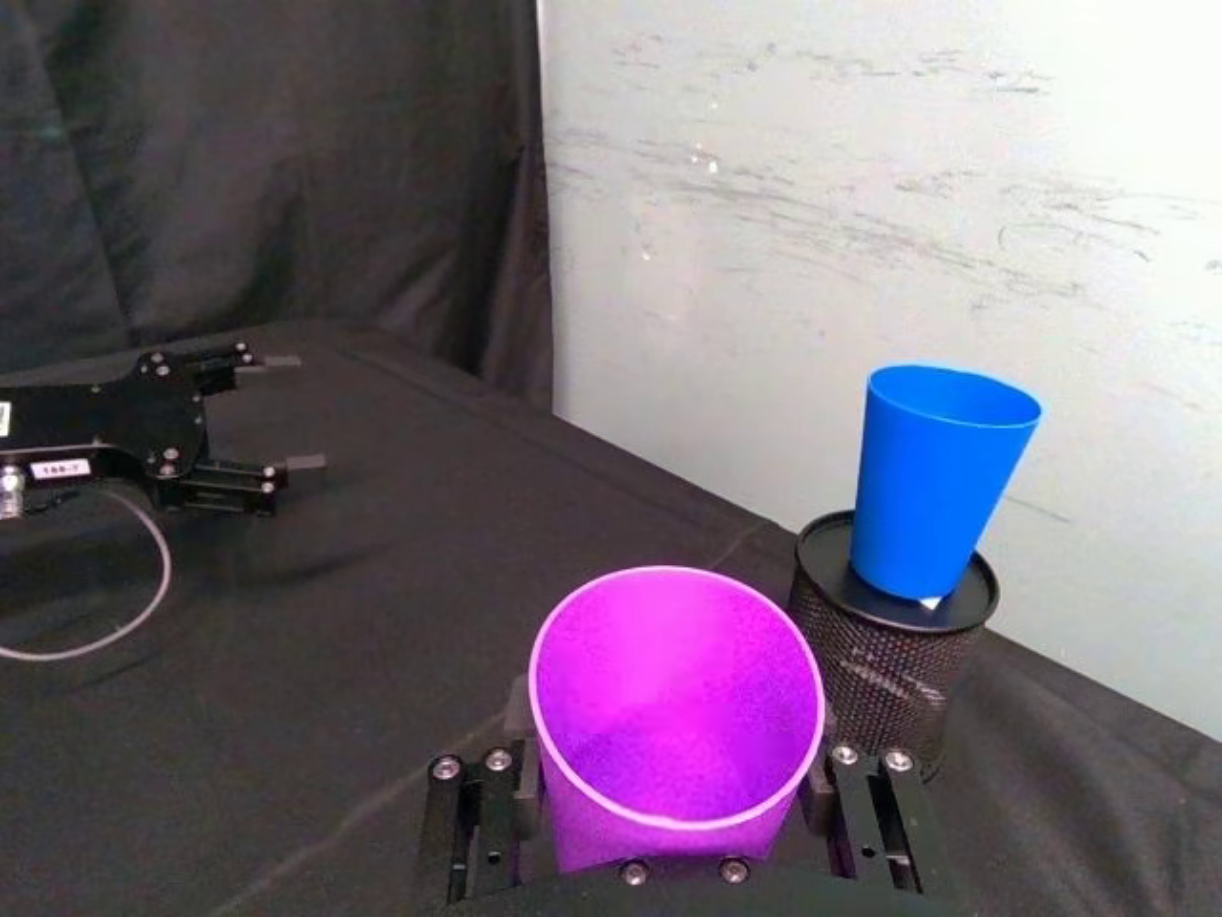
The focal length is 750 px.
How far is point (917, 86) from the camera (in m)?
0.623
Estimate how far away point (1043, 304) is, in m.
0.604
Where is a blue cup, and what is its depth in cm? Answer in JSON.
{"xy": [948, 430], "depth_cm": 26.2}
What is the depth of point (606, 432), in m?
1.049
